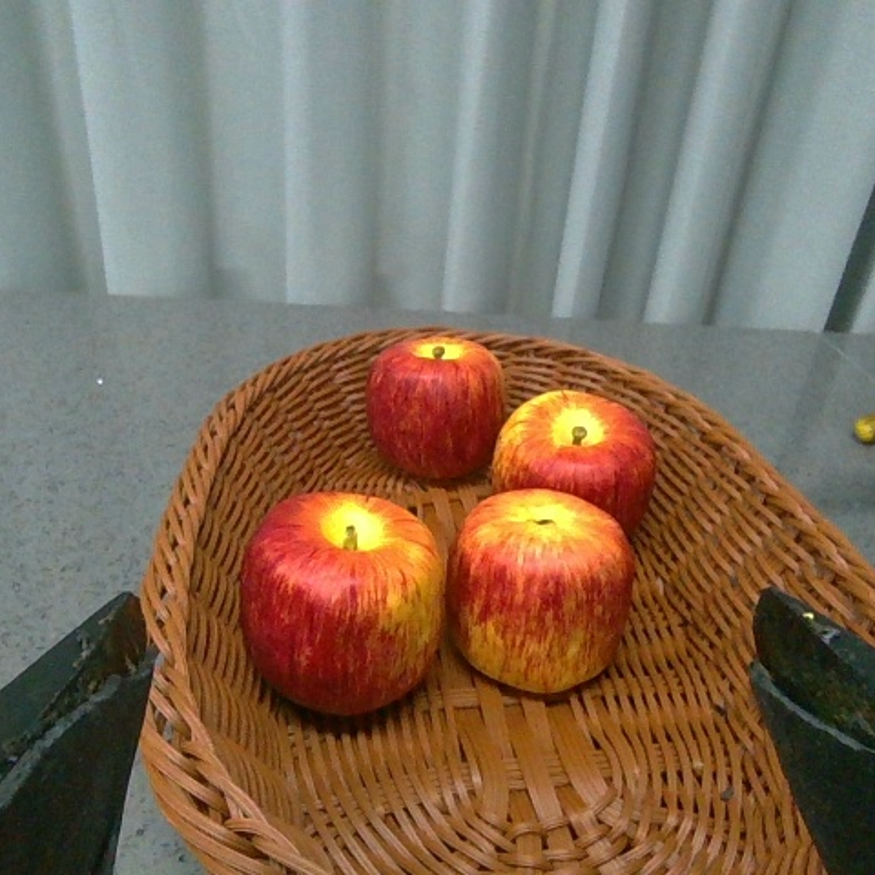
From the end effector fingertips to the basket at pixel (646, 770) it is one hundred seventy-six millimetres.
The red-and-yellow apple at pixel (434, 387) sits two hundred forty-five millimetres from the gripper's fingertips.
